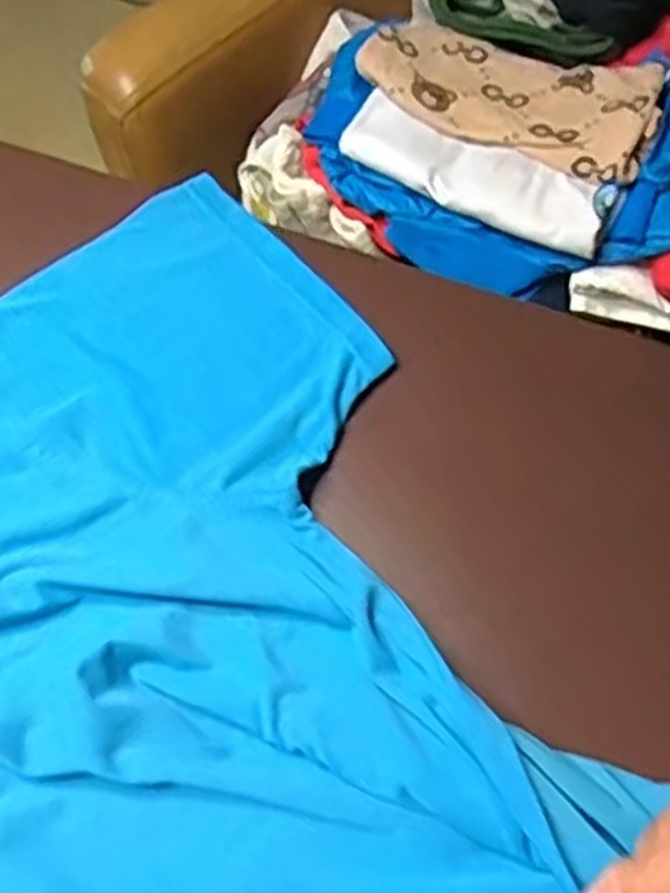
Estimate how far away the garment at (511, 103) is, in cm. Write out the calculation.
Edges: (358, 73), (655, 130)
True span: about 25.6 cm
Span in the image = sqrt((655 - 358)^2 + (130 - 73)^2) = 302 px
Focal length: about 920 px
Distance from the camera = focal length * true span / span in the image = 920 * 25.6 / 302 = 78.0 cm
